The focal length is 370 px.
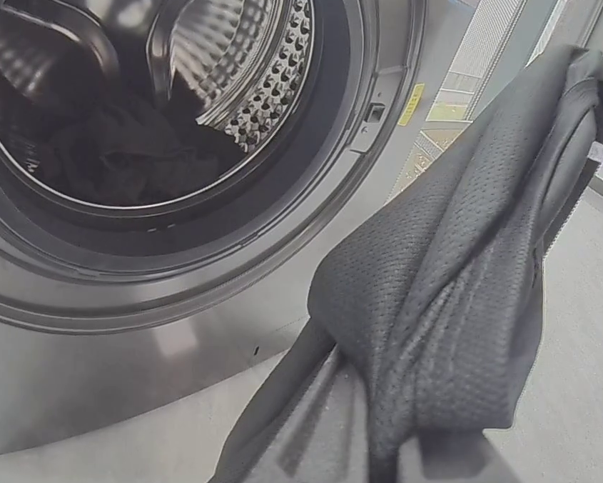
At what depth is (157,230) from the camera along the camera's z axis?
377mm

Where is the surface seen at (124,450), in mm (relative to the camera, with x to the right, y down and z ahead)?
(-246, 294, 485)

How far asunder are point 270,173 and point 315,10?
17.9 centimetres

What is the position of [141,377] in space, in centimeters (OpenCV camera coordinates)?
(-19.4, 17.0, 44.8)

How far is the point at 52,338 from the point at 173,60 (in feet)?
1.271

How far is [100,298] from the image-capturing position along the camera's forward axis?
0.325 meters

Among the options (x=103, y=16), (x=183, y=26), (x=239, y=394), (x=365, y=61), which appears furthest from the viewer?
(x=239, y=394)

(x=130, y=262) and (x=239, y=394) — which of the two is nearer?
(x=130, y=262)

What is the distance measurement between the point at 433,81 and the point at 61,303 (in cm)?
43.4

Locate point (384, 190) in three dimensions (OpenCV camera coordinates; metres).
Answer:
(0.109, -0.066, 0.483)

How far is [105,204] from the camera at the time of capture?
35.8cm

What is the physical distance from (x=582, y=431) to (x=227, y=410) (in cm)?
71.9

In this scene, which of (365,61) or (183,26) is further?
(183,26)

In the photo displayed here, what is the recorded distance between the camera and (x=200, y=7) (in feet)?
1.503

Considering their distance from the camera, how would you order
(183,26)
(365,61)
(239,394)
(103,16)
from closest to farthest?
(365,61)
(103,16)
(183,26)
(239,394)

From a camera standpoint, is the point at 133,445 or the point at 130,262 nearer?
the point at 130,262

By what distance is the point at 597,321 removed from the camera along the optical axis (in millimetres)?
938

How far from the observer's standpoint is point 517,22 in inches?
59.14

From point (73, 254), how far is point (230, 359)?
31.5cm

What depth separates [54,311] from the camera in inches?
11.99

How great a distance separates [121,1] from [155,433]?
57.2 centimetres

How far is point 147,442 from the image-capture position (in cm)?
50.3

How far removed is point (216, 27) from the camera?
0.508 m
